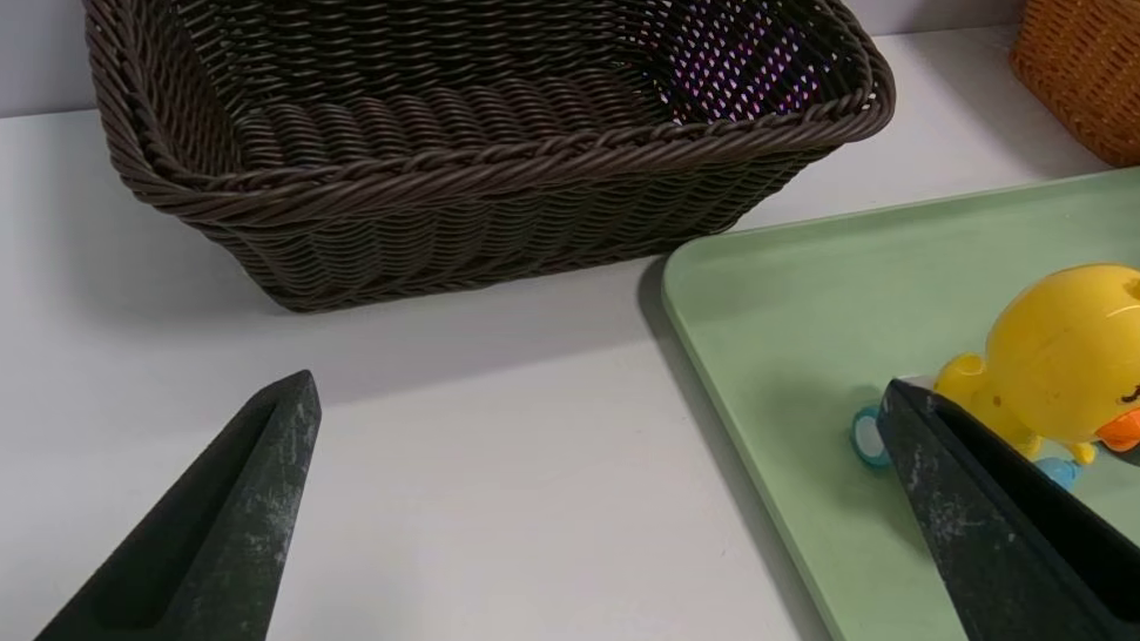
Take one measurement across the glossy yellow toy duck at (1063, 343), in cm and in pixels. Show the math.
True span ≈ 5.5 cm
Opposite edges: (1059, 442), (1067, 269)
Span in pixels = √((1067 − 1059)² + (442 − 269)²) = 173 px
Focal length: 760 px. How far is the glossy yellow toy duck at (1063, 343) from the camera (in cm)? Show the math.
Distance from the camera = focal length × true span / span in pixels = 760 × 5.5 / 173 = 24.2 cm
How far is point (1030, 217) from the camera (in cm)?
42.3
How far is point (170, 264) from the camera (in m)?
0.34
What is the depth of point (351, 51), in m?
0.39
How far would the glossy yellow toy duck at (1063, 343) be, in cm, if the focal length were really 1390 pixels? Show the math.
Distance from the camera = focal length × true span / span in pixels = 1390 × 5.5 / 173 = 44.2 cm
